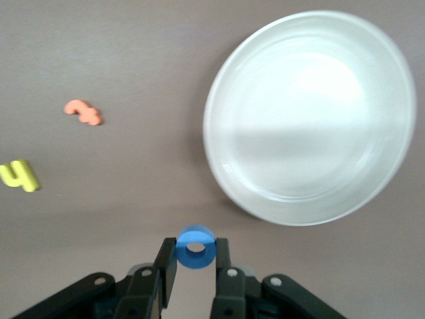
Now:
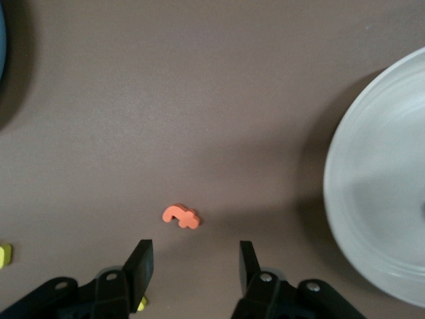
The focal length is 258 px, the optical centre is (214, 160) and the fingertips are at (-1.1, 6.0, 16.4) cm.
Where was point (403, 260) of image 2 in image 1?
[263, 188]
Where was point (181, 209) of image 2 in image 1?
[83, 105]
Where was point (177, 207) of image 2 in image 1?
[80, 103]
